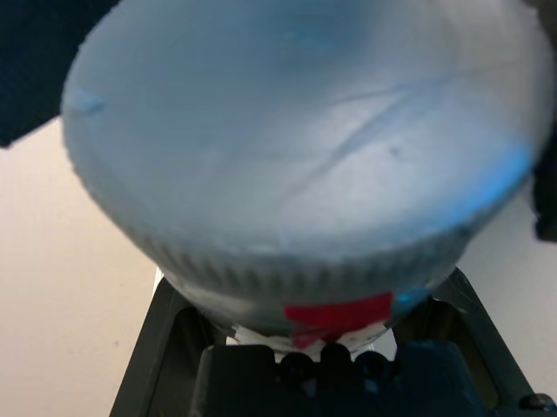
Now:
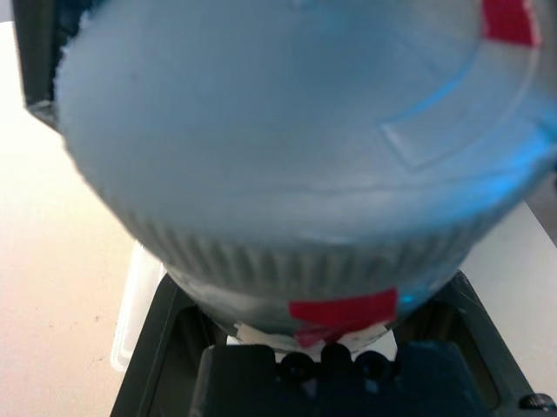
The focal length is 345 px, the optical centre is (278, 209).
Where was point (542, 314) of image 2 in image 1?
[539, 315]
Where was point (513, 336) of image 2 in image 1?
[510, 337]
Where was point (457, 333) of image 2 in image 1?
on the gripper
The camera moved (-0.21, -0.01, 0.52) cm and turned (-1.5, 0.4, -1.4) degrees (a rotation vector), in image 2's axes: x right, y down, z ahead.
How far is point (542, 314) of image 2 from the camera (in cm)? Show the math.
Match in image 1: (539, 315)
Lens distortion: small
With the camera's turn undone = (539, 315) rotated by (1.5, -0.4, 1.4) degrees = (531, 311)
Shift in x = 531 - 542 = -11 px
Pixels from centre = 531 - 278 = 253 px
Depth = (focal length × move right - pixels from centre × move ahead) / shift = (345 × (-0.21) - 253 × 0.52) / (-11) = (-72.45 - 131.56) / (-11) = -204.01 / (-11) = 18.5 cm
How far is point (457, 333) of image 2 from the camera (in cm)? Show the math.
Match in image 1: it moves with the camera, so can't triangulate
Depth by eye ≈ 8.1 cm
